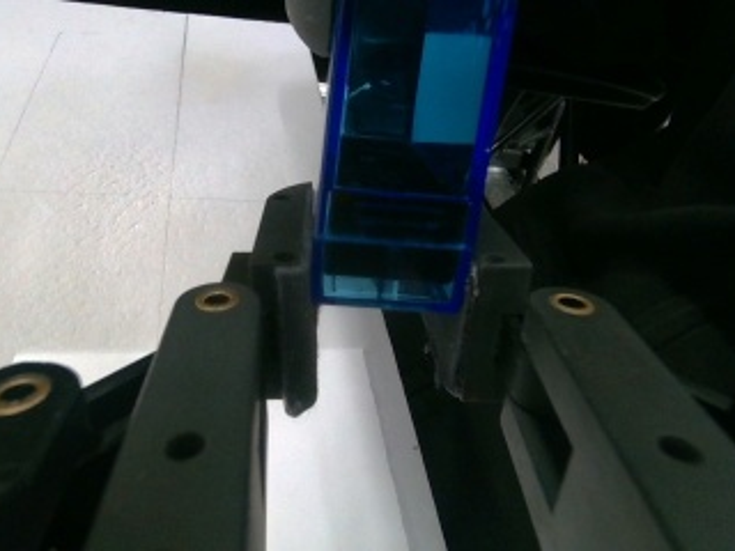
Point (x=582, y=437) is it farther from camera than point (x=53, y=35)? Reply YES or NO.
Answer:
NO
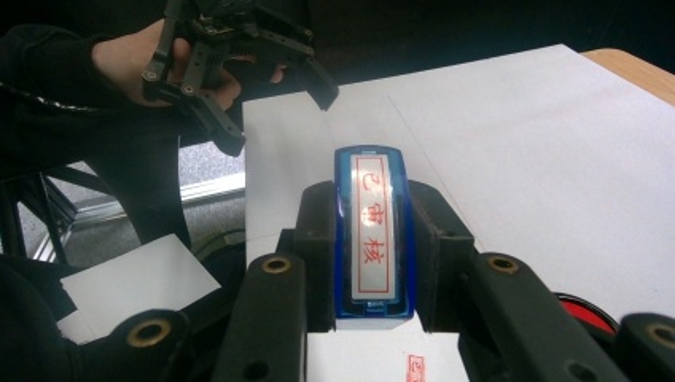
Point (x=56, y=128) is it farther from camera than point (x=516, y=121)? Reply YES or NO.
Answer:
NO
